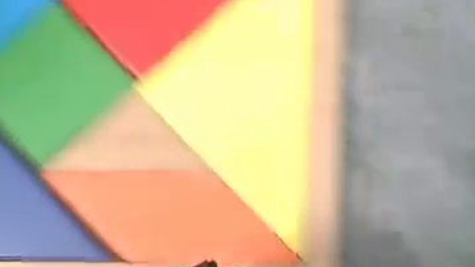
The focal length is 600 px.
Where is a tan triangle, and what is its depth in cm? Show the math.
Position in the image: (129, 139)
Edge pixels: (124, 98), (125, 168)
Apparent span = √((125 − 124)² + (168 − 98)²) = 70 px
True span ≈ 2.1 cm
Distance = focal length × true span / apparent span = 600 × 2.1 / 70 = 18.0 cm
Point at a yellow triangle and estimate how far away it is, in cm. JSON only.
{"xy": [232, 86], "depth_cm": 17.1}
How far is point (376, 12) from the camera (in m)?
0.184
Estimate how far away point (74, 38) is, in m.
0.174
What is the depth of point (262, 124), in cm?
17.0
